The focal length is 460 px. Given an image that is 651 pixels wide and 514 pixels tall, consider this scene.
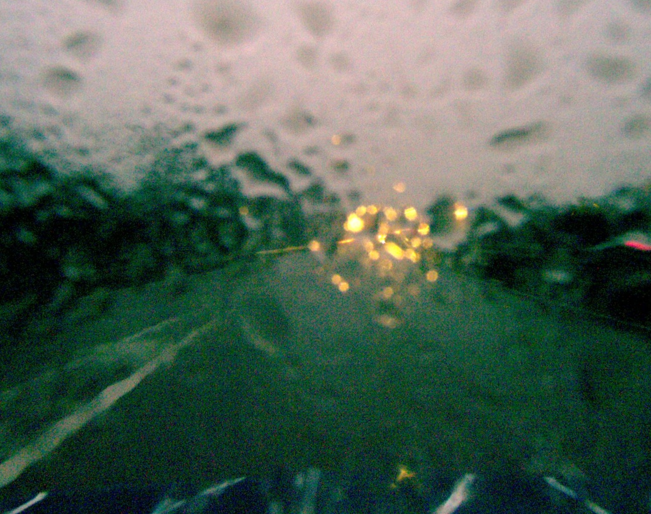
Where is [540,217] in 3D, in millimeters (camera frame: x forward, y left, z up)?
(55237, -25640, 4795)

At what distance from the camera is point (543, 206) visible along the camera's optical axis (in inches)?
2323

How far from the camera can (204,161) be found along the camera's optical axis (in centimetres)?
6803

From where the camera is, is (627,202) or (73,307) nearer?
(73,307)

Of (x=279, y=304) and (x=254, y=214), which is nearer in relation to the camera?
(x=279, y=304)

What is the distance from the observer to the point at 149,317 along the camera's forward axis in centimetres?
1044

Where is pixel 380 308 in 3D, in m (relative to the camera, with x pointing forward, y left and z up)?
(10.98, -1.30, -1.20)

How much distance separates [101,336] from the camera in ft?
27.7

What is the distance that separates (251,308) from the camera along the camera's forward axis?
11290 mm

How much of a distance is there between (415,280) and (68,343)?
39.8 ft

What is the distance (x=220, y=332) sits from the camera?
28.0 ft

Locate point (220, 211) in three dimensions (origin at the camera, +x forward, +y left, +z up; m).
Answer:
(41.60, 9.65, 4.17)

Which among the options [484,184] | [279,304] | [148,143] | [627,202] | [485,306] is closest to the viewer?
[484,184]

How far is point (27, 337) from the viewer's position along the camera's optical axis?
8.55 meters

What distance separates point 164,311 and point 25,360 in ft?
14.0

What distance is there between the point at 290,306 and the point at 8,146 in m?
12.9

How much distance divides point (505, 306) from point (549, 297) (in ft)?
6.64

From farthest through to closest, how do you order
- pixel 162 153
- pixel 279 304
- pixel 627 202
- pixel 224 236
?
1. pixel 162 153
2. pixel 627 202
3. pixel 224 236
4. pixel 279 304

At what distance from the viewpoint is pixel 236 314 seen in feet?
34.4

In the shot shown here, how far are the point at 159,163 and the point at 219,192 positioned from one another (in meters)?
23.2

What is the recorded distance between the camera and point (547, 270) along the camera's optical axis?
13091 millimetres

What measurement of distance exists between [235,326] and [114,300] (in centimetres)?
698

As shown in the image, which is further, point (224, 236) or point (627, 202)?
point (627, 202)
